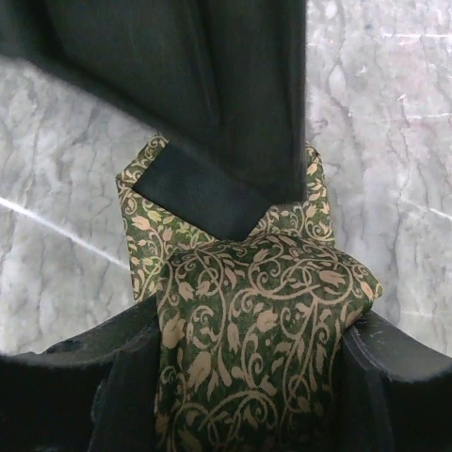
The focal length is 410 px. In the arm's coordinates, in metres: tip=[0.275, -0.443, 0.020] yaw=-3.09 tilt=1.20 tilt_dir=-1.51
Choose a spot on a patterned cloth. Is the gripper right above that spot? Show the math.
Patterned cloth: pixel (264, 297)
Going straight down, the gripper lands at: (264, 276)
Error right in the image ~ 0.003 m
Error up in the image ~ -0.014 m
Image right, in the arm's axes = (cos(yaw), sin(yaw)) = (cos(-3.09), sin(-3.09)) = (-0.999, -0.052)
Image up, in the arm's axes = (-sin(yaw), cos(yaw)) = (0.052, -0.999)
Move = error right * image right + error up * image up = 0.003 * (-0.999, -0.052) + (-0.014) * (0.052, -0.999) = (-0.004, 0.014) m
Goal = tip + move = (0.275, -0.443) + (-0.004, 0.014) = (0.271, -0.429) m
Distance to move = sqrt((-0.004)**2 + 0.014**2) = 0.015 m
Lined up (within 0.02 m)? 0.015 < 0.02, so yes
